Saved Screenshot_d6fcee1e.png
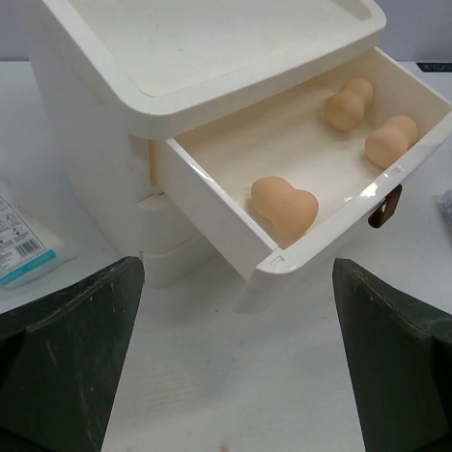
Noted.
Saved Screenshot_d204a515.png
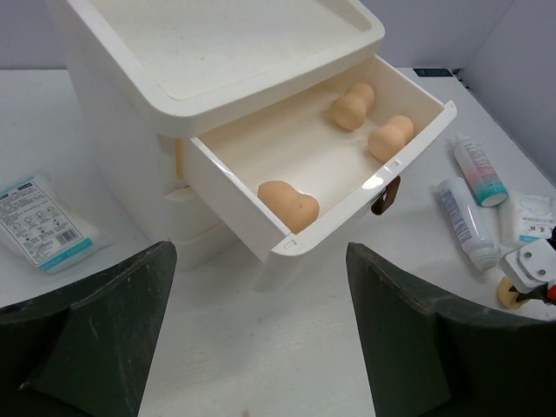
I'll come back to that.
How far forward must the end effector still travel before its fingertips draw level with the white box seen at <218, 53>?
20.5 cm
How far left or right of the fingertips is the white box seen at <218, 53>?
Left by 4.1 cm
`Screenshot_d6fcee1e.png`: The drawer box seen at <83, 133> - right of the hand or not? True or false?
False
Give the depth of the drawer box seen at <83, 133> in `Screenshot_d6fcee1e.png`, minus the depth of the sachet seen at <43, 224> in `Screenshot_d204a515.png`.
-5.8 cm
